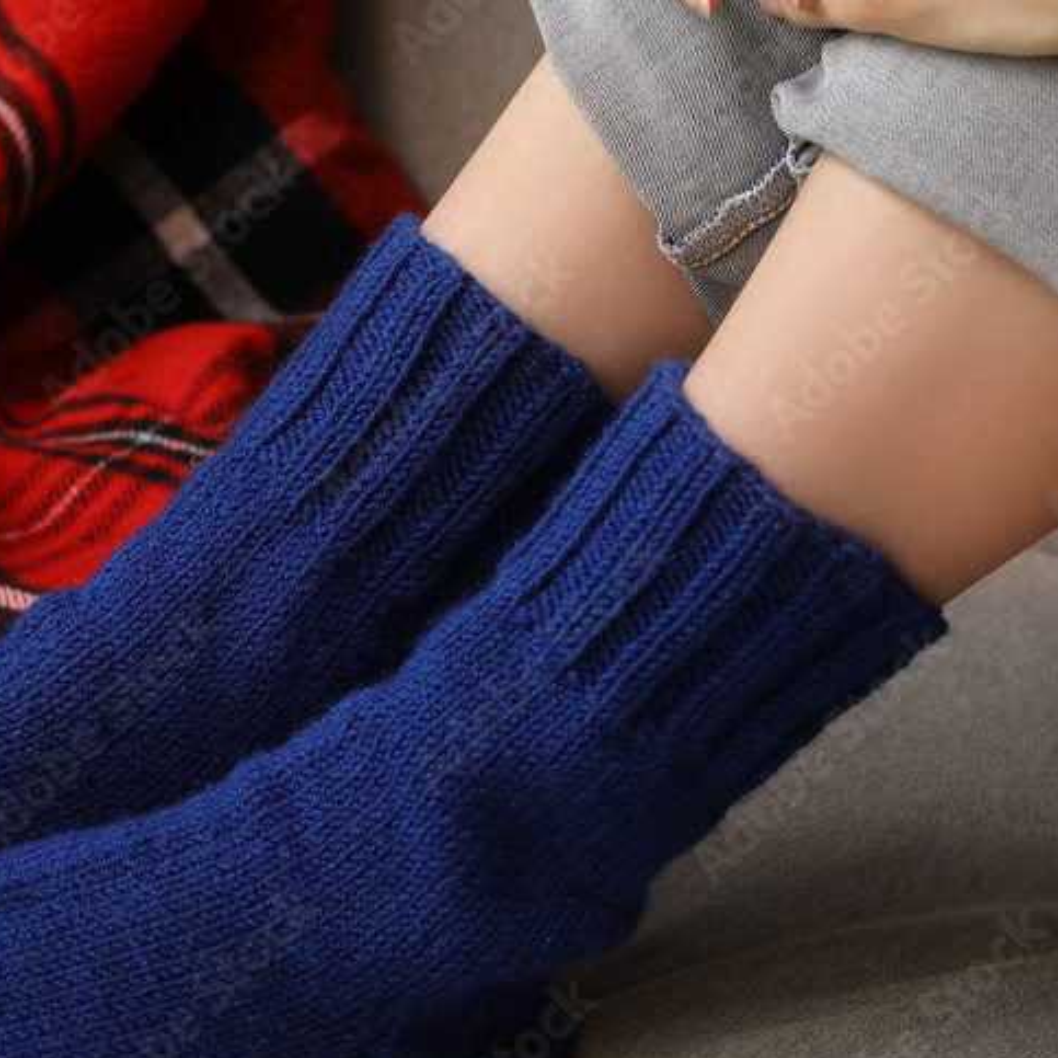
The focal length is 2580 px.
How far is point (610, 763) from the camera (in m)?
0.641
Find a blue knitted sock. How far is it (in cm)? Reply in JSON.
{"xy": [318, 866], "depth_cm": 66.6}
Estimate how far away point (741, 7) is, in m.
0.655
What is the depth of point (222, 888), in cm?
67.0
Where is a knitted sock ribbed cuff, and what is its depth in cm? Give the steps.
Pixel: (710, 594)
Edges: (566, 498), (855, 699)
Apparent size = √((855 − 566)² + (699 − 498)²) = 352 px
Real size ≈ 8.7 cm
Distance from the camera = focal length × real size ÷ apparent size = 2580 × 8.7 ÷ 352 = 63.8 cm
